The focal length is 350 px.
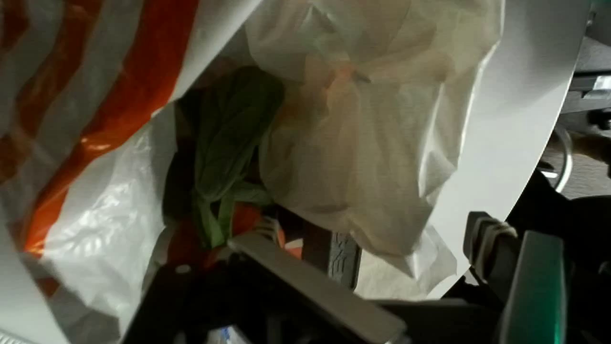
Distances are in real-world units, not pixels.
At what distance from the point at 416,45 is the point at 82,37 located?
0.420ft

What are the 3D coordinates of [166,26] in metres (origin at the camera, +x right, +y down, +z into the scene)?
(-0.049, -0.051, 0.121)

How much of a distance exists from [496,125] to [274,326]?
0.894 feet

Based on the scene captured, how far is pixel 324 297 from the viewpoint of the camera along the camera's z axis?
0.085 meters

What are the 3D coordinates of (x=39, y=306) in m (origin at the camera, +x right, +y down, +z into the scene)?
(-0.293, 0.145, 0.384)

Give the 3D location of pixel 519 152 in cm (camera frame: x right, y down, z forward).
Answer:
(18.5, -1.9, 30.7)

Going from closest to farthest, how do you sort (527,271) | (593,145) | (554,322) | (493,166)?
1. (554,322)
2. (527,271)
3. (493,166)
4. (593,145)

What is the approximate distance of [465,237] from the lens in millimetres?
164

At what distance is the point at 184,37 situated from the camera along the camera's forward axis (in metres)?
0.121

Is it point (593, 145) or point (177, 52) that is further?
point (593, 145)

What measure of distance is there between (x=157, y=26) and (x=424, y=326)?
0.124 metres

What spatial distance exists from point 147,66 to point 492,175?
0.983 feet

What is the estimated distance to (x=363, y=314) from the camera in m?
0.078

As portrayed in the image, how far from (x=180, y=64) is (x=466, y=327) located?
0.119 meters

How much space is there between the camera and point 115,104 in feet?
0.417

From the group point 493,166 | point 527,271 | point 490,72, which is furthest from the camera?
point 493,166

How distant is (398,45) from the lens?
0.148 meters

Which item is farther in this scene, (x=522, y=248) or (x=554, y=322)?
(x=522, y=248)

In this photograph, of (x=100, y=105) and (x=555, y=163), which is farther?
(x=555, y=163)

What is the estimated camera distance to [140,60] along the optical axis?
12.4 cm

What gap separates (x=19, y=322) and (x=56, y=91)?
1.329ft

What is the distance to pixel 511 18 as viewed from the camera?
0.253m

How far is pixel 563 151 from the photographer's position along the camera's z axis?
1.385 metres
